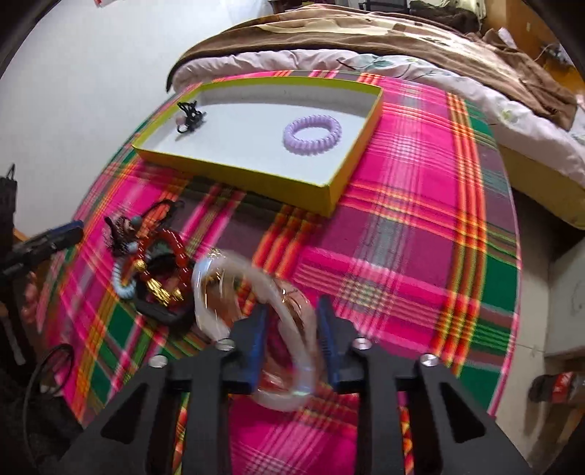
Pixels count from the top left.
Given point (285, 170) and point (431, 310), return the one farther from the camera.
Point (285, 170).
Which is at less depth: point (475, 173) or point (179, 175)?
Point (475, 173).
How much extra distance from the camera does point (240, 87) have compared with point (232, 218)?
7cm.
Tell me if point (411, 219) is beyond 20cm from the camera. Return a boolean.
False
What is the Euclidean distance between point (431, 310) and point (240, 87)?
33cm.
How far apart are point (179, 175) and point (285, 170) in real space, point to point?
12cm.
